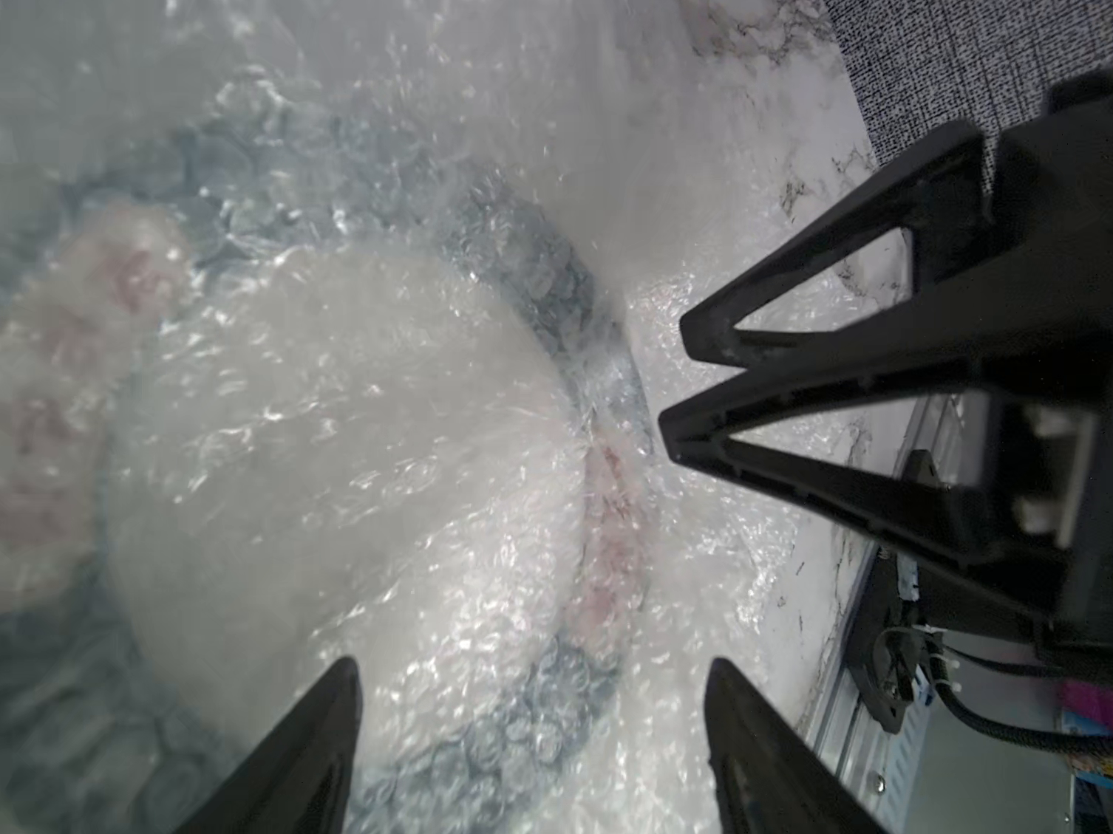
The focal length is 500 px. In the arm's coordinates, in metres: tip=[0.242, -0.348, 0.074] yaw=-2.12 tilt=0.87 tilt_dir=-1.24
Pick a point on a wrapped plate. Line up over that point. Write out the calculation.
Wrapped plate: pixel (321, 442)
Spot straight below the gripper: (400, 618)
Offset right in the picture ≈ -0.024 m
Offset up in the picture ≈ 0.045 m
Picture right, in the arm's axes = (cos(yaw), sin(yaw)) = (cos(-2.12), sin(-2.12)) = (-0.522, -0.853)
Picture up, in the arm's axes = (-sin(yaw), cos(yaw)) = (0.853, -0.522)
Move = offset right × picture right + offset up × picture up = -0.024 × (-0.522, -0.853) + 0.045 × (0.853, -0.522) = (0.051, -0.003) m
New position = tip + move = (0.242, -0.348) + (0.051, -0.003) = (0.293, -0.351) m
Length of the move = √(0.051² + (-0.003)²) = 0.051 m
Lined up already (within 0.02 m)? 0.051 ≥ 0.02, so no
